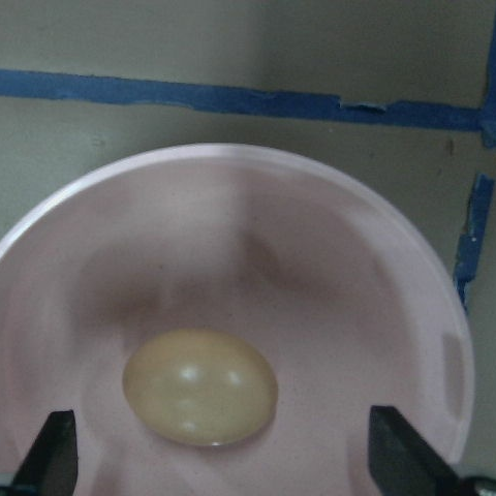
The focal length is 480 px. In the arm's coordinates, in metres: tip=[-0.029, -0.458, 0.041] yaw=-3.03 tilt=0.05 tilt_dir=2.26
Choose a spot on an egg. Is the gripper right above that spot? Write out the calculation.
Egg: at (197, 384)
Where the gripper would land: (217, 412)
Error right in the image ≈ -0.006 m
Error up in the image ≈ 0.011 m
Image right, in the arm's axes = (cos(yaw), sin(yaw)) = (cos(-3.03), sin(-3.03)) = (-0.994, -0.111)
Image up, in the arm's axes = (-sin(yaw), cos(yaw)) = (0.111, -0.994)
Move = error right × image right + error up × image up = -0.006 × (-0.994, -0.111) + 0.011 × (0.111, -0.994) = (0.007, -0.010) m
Goal = tip + move = (-0.029, -0.458) + (0.007, -0.010) = (-0.022, -0.468) m
Length of the move = √(0.007² + (-0.010)²) = 0.012 m
Lined up (within 0.02 m)? 0.012 < 0.02, so yes
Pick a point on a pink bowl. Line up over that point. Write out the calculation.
Pink bowl: at (257, 243)
Where the gripper would land: (217, 412)
Error right in the image ≈ 0.019 m
Error up in the image ≈ 0.054 m
Image right, in the arm's axes = (cos(yaw), sin(yaw)) = (cos(-3.03), sin(-3.03)) = (-0.994, -0.111)
Image up, in the arm's axes = (-sin(yaw), cos(yaw)) = (0.111, -0.994)
Move = error right × image right + error up × image up = 0.019 × (-0.994, -0.111) + 0.054 × (0.111, -0.994) = (-0.013, -0.056) m
Goal = tip + move = (-0.029, -0.458) + (-0.013, -0.056) = (-0.042, -0.514) m
Length of the move = √((-0.013)² + (-0.056)²) = 0.057 m
Lined up before moving (within 0.02 m)? 0.057 ≥ 0.02, so no
